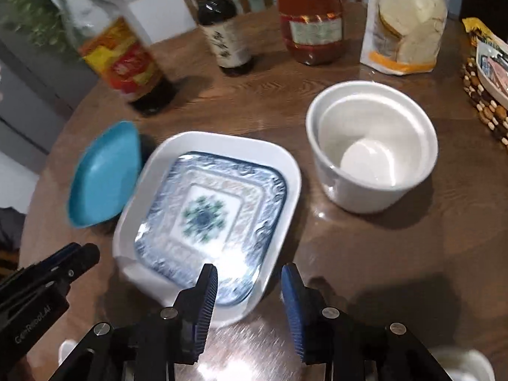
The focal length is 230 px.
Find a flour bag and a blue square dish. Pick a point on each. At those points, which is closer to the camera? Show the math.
Flour bag: pixel (390, 38), depth: about 15.4 cm
Blue square dish: pixel (215, 208), depth: about 19.2 cm
Depths: 15.4 < 19.2
Answer: flour bag
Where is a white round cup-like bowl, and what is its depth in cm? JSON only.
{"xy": [386, 136], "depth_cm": 14.9}
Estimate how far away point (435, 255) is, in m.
0.13
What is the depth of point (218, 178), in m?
0.20
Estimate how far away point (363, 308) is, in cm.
13.9
